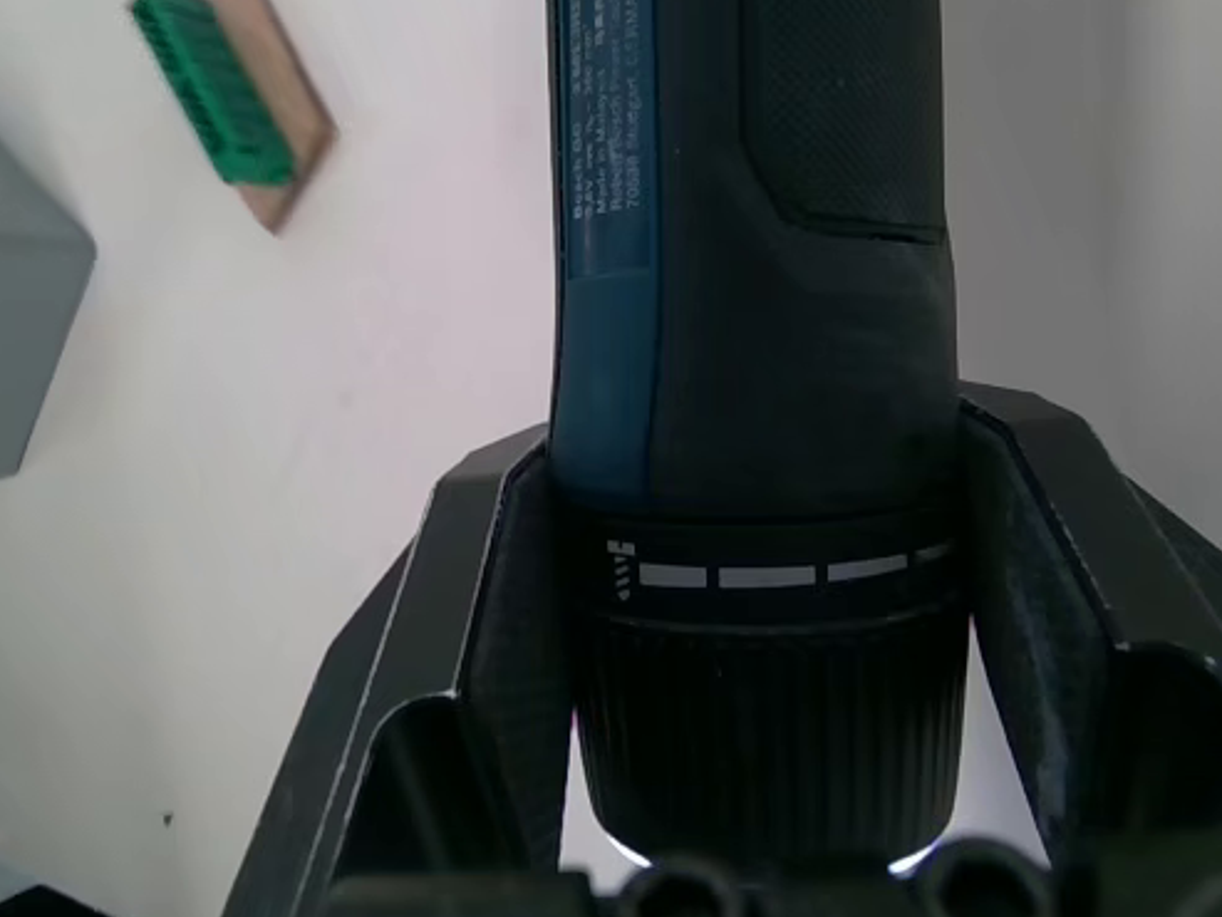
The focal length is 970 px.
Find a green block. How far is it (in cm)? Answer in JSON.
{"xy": [234, 125], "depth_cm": 17.4}
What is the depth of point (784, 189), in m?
0.075
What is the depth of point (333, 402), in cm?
19.4
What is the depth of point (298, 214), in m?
0.196
